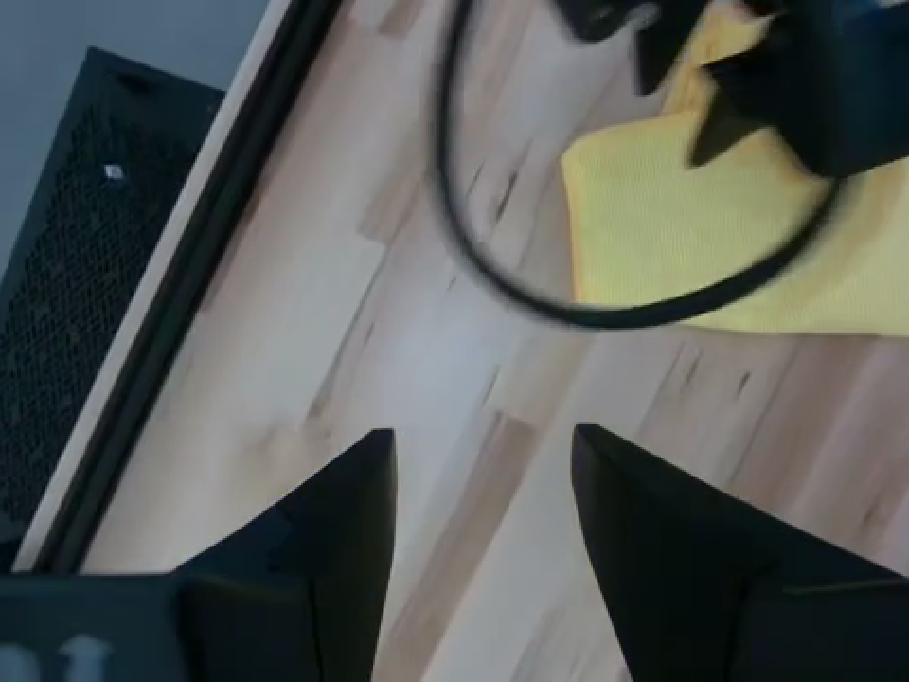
In the wrist camera view, aligning the jaws with the yellow towel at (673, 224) takes a move of 5.0 inches right and 0.2 inches up.
Looking down the gripper's axis, the fingertips are behind the yellow towel by 9.6 inches.
